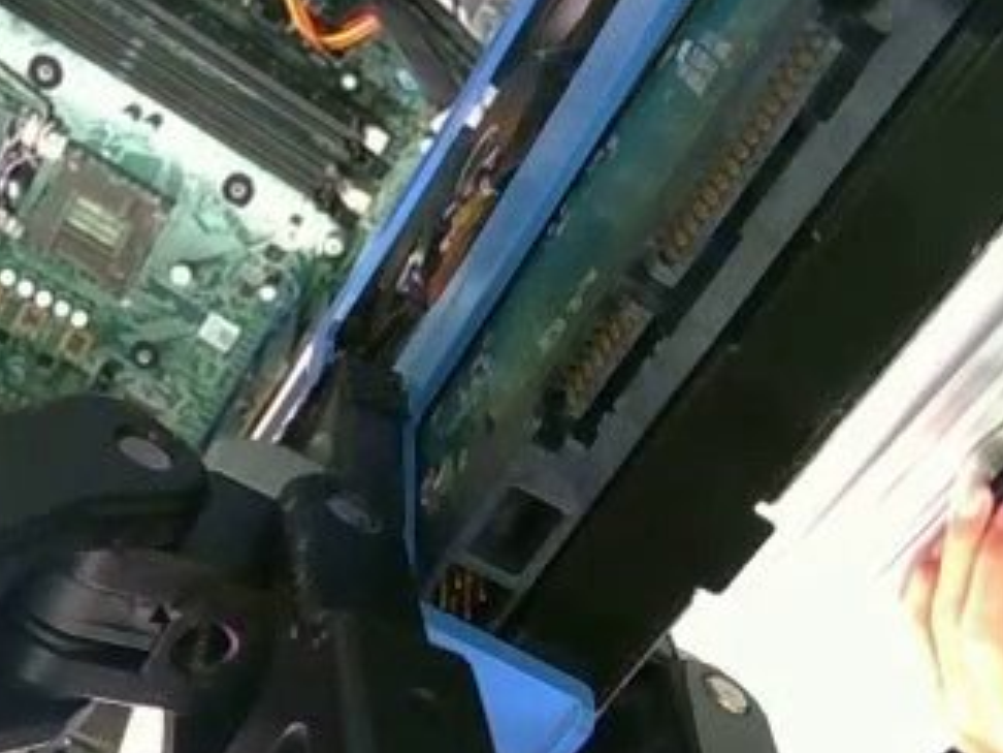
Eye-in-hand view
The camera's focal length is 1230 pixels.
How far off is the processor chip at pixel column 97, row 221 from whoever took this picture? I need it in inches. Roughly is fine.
roughly 17 inches
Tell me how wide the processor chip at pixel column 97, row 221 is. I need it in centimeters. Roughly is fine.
roughly 4 centimeters
